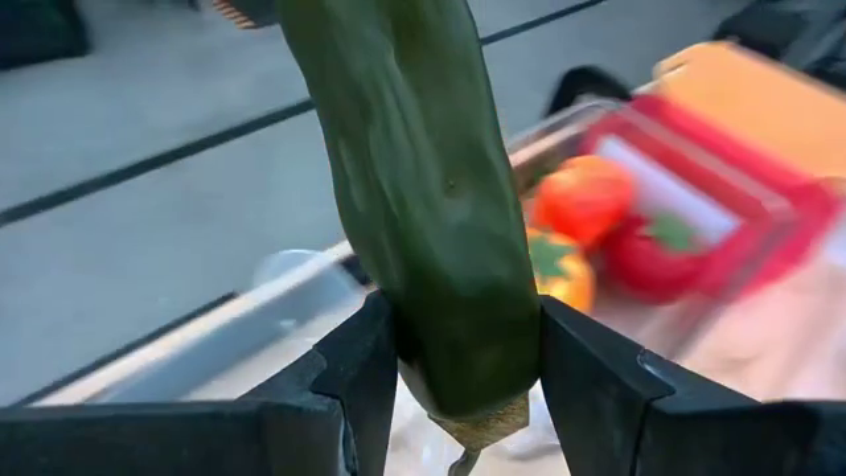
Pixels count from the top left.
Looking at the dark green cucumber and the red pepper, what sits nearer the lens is the dark green cucumber.
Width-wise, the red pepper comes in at 6.6 cm.
